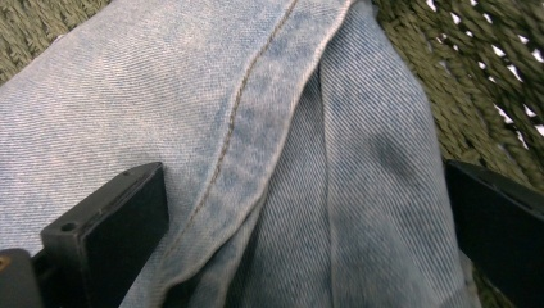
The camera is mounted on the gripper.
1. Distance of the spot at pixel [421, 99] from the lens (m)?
0.071m
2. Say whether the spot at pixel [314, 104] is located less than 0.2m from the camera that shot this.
yes
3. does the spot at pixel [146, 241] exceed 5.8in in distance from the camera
no
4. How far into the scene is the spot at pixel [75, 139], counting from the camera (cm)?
8.9cm
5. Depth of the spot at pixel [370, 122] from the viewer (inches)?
2.9in
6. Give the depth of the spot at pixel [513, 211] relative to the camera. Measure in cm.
6.3cm
